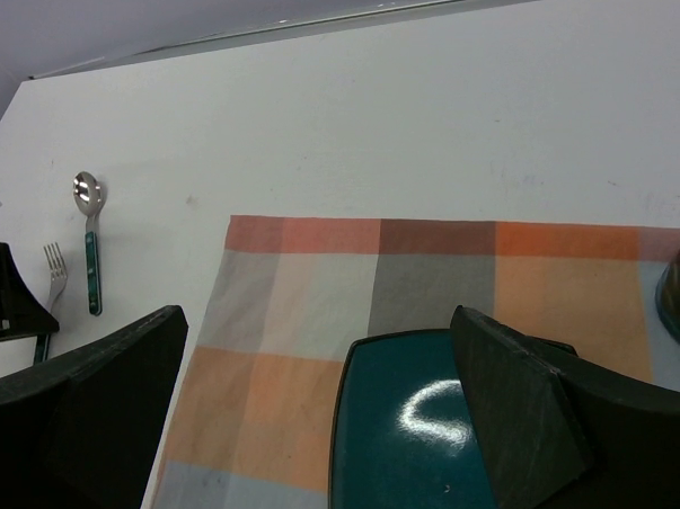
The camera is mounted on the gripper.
Query: What left-right shift would put the TCP in line with the plate at x=408, y=446 in cm? A rough figure will do.
Result: 7 cm right
